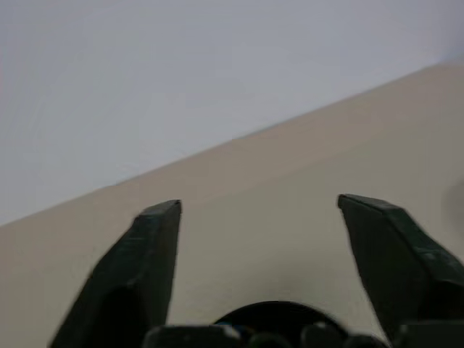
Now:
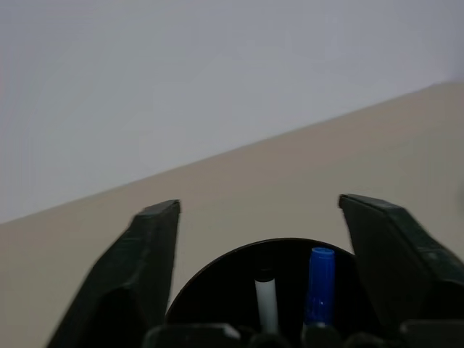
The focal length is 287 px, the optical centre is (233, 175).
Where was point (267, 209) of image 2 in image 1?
[260, 218]
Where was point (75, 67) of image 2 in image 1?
[49, 68]
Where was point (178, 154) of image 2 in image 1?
[166, 152]
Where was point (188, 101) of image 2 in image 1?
[173, 98]
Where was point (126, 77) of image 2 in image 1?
[106, 75]
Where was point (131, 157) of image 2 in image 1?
[118, 158]
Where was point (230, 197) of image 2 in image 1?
[221, 203]
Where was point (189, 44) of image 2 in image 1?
[171, 37]
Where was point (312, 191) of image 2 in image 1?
[304, 195]
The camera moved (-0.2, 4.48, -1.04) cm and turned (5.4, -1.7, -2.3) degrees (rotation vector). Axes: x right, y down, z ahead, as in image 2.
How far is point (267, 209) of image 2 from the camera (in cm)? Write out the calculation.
Same point in image 1: (260, 218)
Lens distortion: small
Without the rotation = (260, 218) rotated by (-5.4, 1.7, 2.3) degrees = (267, 248)
Shift in y = 248 - 209 = 39 px
Pixels from centre = 248 - 175 = 73 px
Depth = (focal length × move down - pixels from centre × move ahead) / shift = (287 × 4.48 - 73 × (-1.04)) / 39 = (1285.76 - (-75.92)) / 39 = 1361.68 / 39 = 34.9 cm
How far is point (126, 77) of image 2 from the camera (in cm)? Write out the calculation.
Same point in image 1: (106, 75)
Lens distortion: small
Without the rotation = (106, 75) rotated by (-5.4, 1.7, 2.3) degrees = (123, 101)
Shift in y = 101 - 77 = 24 px
Pixels from centre = 101 - 175 = -74 px
Depth = (focal length × move down - pixels from centre × move ahead) / shift = (287 × 4.48 - (-74) × (-1.04)) / 24 = (1285.76 - 76.96) / 24 = 1208.8 / 24 = 50.4 cm
